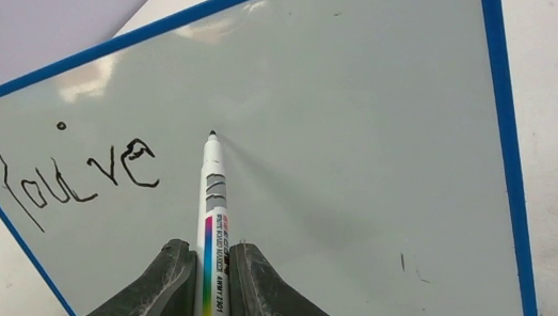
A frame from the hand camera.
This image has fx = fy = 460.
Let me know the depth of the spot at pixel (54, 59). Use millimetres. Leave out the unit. 775
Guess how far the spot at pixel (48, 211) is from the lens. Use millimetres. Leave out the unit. 277
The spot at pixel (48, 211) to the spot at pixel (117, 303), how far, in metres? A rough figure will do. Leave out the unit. 0.22
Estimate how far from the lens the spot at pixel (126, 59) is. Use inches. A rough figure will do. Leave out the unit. 9
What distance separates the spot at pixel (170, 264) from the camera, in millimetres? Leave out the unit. 112
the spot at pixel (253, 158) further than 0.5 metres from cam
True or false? False
